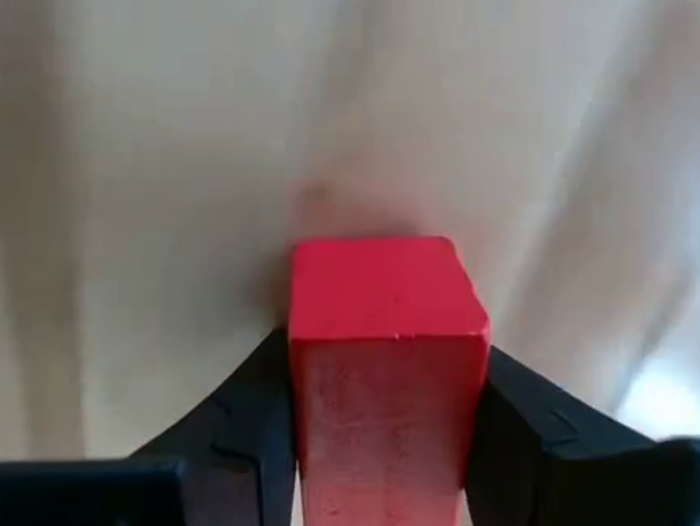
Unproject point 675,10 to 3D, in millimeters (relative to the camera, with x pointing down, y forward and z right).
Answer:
(-41, 88, 53)

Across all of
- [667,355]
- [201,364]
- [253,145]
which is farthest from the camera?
[667,355]

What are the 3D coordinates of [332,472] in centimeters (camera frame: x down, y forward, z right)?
(3.4, 8.3, -0.3)

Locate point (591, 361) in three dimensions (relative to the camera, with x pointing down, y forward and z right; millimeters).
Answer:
(24, 128, 58)

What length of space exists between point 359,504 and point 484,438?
2.4cm

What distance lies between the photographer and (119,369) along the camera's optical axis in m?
0.106

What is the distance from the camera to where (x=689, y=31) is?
90 mm

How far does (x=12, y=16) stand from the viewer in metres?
0.071

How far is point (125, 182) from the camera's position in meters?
0.086

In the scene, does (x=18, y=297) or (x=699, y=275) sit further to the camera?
(x=699, y=275)

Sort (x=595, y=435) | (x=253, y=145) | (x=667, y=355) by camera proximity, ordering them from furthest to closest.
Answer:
1. (x=667, y=355)
2. (x=253, y=145)
3. (x=595, y=435)

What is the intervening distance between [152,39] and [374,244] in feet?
0.164

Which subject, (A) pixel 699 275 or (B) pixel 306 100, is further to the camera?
(A) pixel 699 275

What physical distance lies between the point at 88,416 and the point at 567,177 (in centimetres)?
11.2

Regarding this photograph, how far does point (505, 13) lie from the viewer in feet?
0.274

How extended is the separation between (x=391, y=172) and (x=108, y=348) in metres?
0.067

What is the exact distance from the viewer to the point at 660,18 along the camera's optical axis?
0.088 metres

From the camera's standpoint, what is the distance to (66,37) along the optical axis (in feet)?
0.241

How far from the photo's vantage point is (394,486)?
0.281ft

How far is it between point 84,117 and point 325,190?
0.042 meters

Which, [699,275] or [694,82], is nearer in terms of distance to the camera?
[694,82]

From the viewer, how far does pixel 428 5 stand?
0.081 meters
